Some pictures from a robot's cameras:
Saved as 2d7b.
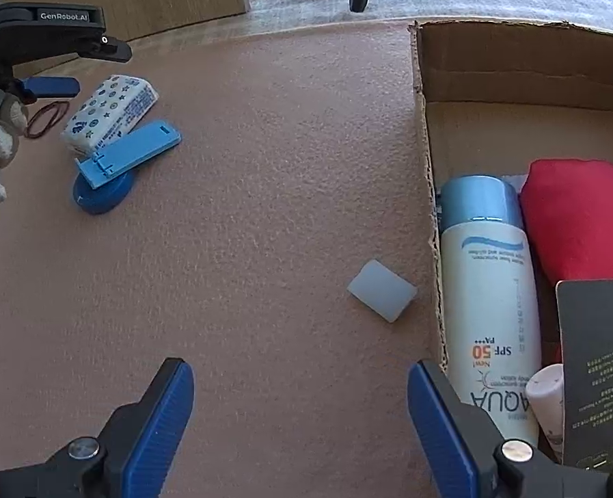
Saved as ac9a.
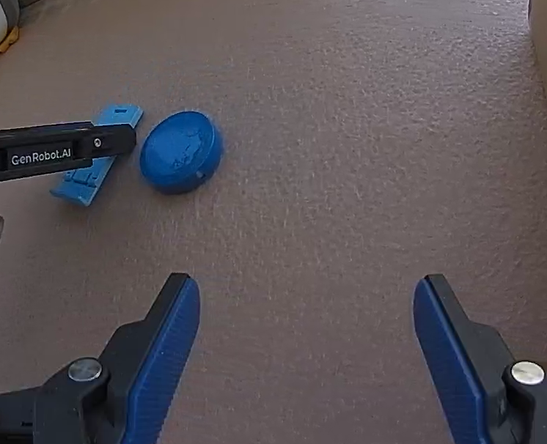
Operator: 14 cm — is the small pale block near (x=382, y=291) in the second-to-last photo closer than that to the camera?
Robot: no
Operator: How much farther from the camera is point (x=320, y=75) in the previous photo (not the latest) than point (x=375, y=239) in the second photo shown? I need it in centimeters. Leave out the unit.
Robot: 10.1
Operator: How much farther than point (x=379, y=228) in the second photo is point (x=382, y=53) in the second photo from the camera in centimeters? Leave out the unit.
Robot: 3.7
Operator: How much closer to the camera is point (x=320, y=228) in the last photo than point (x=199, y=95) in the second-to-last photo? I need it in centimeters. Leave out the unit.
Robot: 10.7
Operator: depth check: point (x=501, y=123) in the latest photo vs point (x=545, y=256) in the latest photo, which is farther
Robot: point (x=501, y=123) in the latest photo
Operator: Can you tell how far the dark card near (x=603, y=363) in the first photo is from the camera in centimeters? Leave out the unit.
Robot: 12.8
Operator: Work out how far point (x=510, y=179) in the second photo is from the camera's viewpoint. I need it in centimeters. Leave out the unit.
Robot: 19.0
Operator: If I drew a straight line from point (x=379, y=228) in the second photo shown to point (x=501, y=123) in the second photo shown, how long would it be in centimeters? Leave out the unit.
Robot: 8.2
